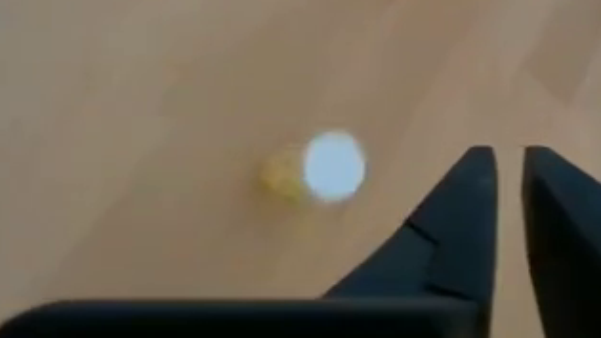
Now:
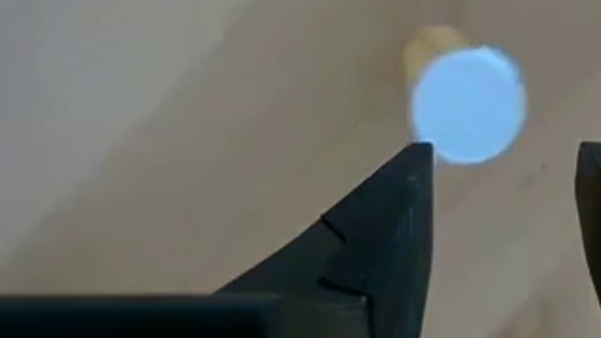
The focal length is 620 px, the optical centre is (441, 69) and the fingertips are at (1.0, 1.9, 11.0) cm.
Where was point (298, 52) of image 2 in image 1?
[188, 175]
